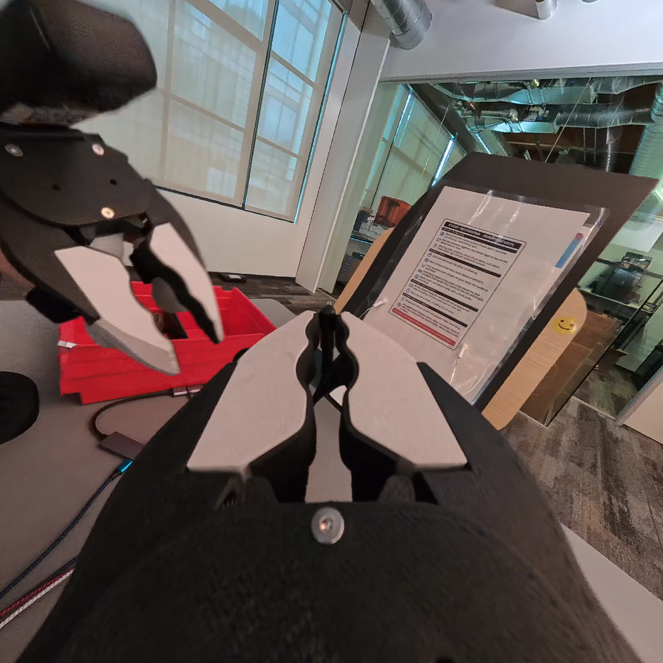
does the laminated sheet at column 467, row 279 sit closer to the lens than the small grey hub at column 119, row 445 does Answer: no
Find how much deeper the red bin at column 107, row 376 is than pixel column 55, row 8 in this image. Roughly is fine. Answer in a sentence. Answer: My estimate is 273 millimetres.
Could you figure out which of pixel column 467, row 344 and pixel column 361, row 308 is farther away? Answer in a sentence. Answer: The farther one is pixel column 361, row 308.
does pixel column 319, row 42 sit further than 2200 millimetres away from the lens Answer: yes
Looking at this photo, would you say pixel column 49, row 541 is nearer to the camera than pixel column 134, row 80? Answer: no
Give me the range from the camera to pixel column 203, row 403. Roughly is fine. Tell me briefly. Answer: 80 millimetres from the camera.
